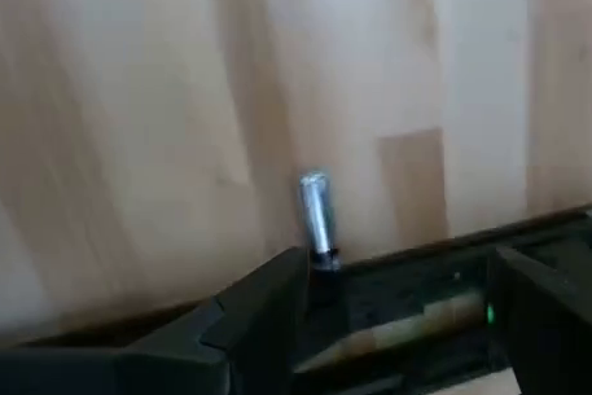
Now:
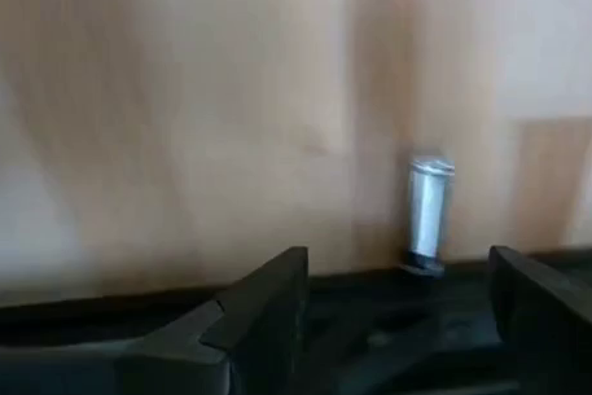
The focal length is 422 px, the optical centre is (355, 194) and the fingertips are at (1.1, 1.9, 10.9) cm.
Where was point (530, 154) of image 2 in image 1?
[394, 162]
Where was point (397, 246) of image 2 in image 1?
[306, 252]
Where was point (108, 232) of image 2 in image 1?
[69, 277]
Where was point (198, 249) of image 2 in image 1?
[144, 281]
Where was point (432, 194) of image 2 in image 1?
[319, 202]
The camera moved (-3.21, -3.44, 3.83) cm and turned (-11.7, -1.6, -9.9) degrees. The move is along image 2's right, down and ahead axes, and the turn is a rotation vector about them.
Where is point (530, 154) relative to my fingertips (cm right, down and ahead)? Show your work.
In image 1: (394, 162)
Lens distortion: small
With the camera's turn undone = (394, 162) rotated by (11.7, 1.6, 9.9) degrees = (420, 82)
Shift in x = 420 - 530 = -110 px
Pixels from centre = 420 - 355 = 65 px
Depth = (focal length × move right - pixels from centre × move ahead) / shift = (422 × (-3.21) - 65 × 3.83) / (-110) = (-1354.62 - 248.95) / (-110) = -1603.57 / (-110) = 14.6 cm
Right of the camera = (x - centre x) × depth / focal length = (530 - 355) × 14.6 / 422 = 6.1 cm
Down from the camera = (y - centre y) × depth / focal length = (154 - 194) × 14.6 / 422 = -1.4 cm
From the fingertips = (right, down, depth) - fingertips = (6.1, -1.4, 14.6) - (1.1, 1.9, 10.9) = (5.0, -3.3, 3.7) cm
Between the fingers? no
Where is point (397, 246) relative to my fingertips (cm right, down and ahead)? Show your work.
In image 1: (306, 252)
Lens distortion: small
With the camera's turn undone = (306, 252) rotated by (11.7, 1.6, 9.9) degrees = (316, 158)
Shift in y = 158 - 246 = -88 px
Pixels from centre = 158 - 194 = -36 px
Depth = (focal length × move down - pixels from centre × move ahead) / shift = (422 × (-3.44) - (-36) × 3.83) / (-88) = (-1451.68 - (-137.88)) / (-88) = -1313.8 / (-88) = 14.9 cm
Right of the camera = (x - centre x) × depth / focal length = (397 - 355) × 14.9 / 422 = 1.5 cm
Down from the camera = (y - centre y) × depth / focal length = (246 - 194) × 14.9 / 422 = 1.8 cm
From the fingertips = (right, down, depth) - fingertips = (1.5, 1.8, 14.9) - (1.1, 1.9, 10.9) = (0.4, -0.1, 4.0) cm
Between the fingers? no
